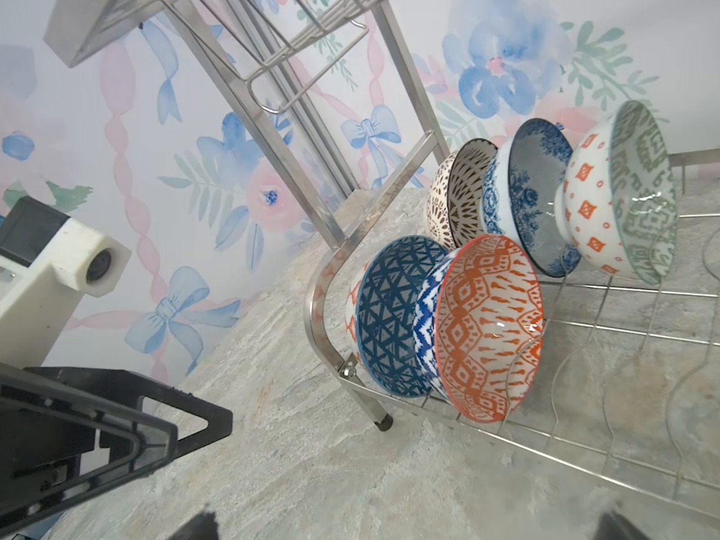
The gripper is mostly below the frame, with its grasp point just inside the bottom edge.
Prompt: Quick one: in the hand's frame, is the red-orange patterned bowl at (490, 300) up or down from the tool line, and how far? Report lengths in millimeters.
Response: down: 45 millimeters

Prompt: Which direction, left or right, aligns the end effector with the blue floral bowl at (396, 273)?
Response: left

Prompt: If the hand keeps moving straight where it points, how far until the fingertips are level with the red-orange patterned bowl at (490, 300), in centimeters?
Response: 22.3 centimeters

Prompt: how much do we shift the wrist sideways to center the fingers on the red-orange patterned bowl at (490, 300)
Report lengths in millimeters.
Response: right: 59 millimeters

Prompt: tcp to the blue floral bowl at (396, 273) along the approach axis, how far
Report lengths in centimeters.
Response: 19.8 centimeters

